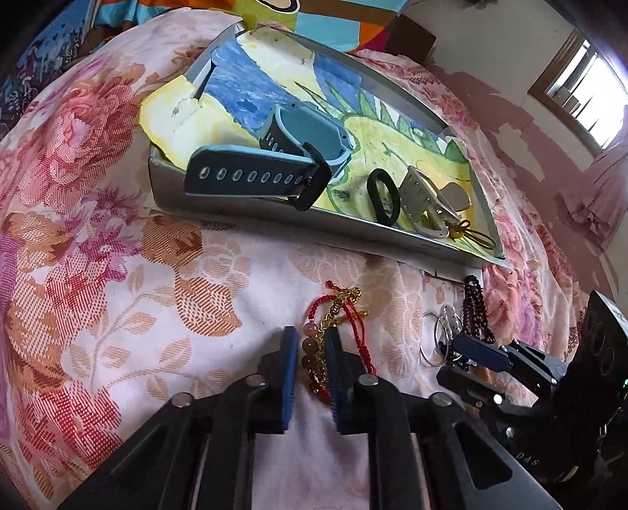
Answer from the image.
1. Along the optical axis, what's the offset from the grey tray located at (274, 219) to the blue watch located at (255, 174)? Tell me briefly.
Approximately -46 millimeters.
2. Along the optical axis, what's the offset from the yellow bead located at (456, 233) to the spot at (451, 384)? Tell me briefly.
Approximately -72 millimeters.
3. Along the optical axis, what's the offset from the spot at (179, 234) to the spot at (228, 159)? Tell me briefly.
Approximately -42 millimeters.
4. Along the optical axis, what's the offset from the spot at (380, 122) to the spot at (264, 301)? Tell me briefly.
Approximately -122 millimeters.
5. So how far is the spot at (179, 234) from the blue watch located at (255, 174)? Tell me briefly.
Roughly 57 millimeters.
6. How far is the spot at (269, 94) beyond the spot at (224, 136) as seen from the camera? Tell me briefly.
Approximately 43 millimeters.
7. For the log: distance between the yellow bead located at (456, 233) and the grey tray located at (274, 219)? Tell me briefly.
185 millimeters or so.
